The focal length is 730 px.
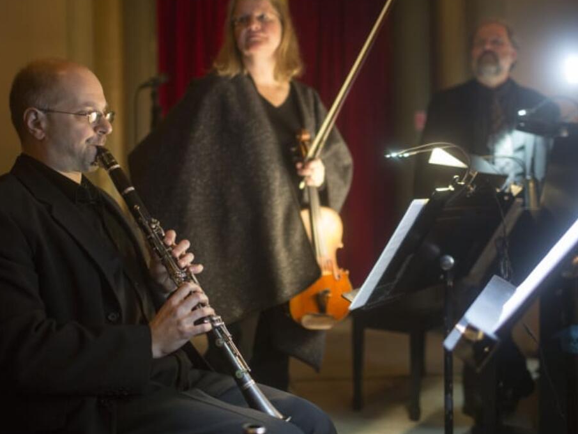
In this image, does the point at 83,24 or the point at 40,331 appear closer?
the point at 40,331

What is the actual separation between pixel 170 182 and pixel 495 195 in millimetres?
1129

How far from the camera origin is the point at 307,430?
1.84 metres

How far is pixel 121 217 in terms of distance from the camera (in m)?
1.94

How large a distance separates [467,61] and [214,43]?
164 centimetres

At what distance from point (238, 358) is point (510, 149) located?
1.87 meters

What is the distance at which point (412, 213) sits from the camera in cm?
178

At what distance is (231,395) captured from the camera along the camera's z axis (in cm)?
190

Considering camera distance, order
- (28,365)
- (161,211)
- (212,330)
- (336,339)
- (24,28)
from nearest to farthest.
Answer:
(28,365) → (212,330) → (161,211) → (24,28) → (336,339)

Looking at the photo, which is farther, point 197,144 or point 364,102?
point 364,102

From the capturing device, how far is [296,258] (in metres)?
2.59

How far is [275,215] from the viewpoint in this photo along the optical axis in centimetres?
260

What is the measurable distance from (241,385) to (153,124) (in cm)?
250

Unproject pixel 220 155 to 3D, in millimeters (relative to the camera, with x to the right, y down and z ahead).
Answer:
(-246, -220, 2618)

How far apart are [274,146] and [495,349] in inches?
59.9

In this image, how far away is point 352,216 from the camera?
5.18 metres

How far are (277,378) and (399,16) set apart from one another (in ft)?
9.83

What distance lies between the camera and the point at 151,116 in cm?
417

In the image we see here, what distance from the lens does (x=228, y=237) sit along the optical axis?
2.59m

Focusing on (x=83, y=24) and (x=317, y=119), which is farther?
(x=83, y=24)

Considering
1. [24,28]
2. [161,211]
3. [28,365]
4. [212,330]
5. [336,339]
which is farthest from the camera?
[336,339]

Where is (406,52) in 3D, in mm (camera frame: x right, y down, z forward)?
(786, -1099, 4888)

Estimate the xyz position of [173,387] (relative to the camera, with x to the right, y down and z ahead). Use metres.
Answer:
(-0.29, 0.42, 1.82)
